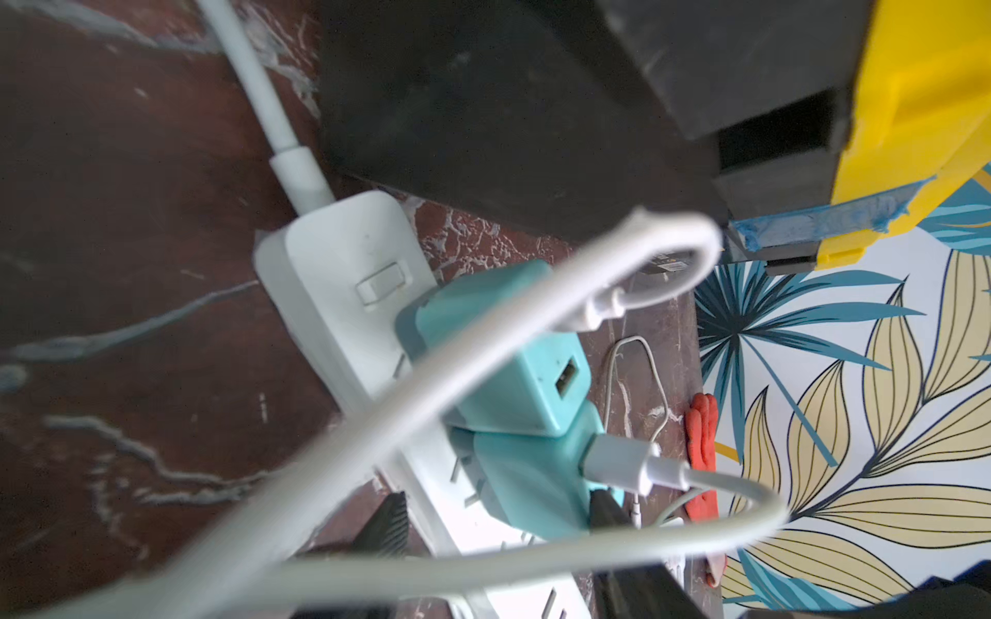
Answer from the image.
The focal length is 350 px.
[request] sideways move needed to align with the white power strip at (342, 269)?
A: left 4.3 centimeters B: right 4.3 centimeters
[reply] A: left 4.3 centimeters
[request] Am I supposed to move up or down in my camera frame to point at the white power strip at (342, 269)?
A: up B: down
[reply] A: up
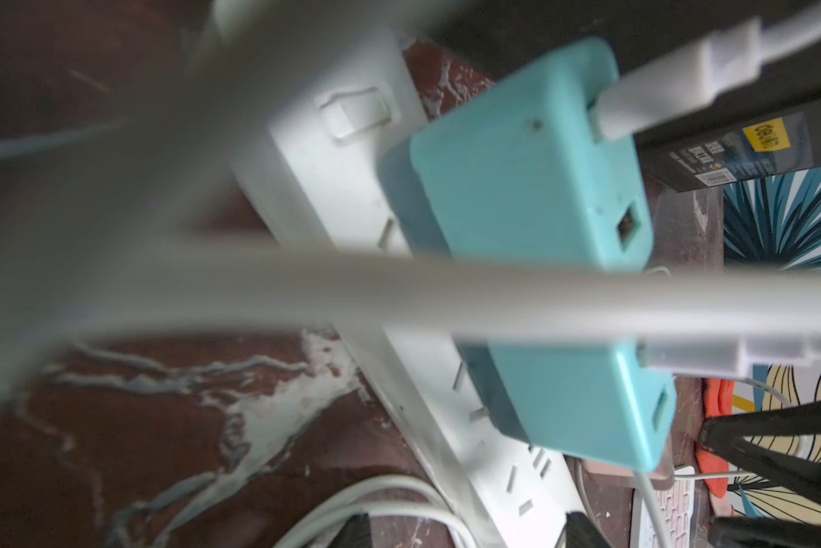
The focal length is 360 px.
[request] sideways move needed to align with the white power strip at (307, 176)?
A: left 3.2 centimeters B: right 3.2 centimeters
[reply] A: left 3.2 centimeters
[request] Am I supposed to move up or down in my camera frame to point at the white power strip at (307, 176)?
A: down B: up
[reply] B: up
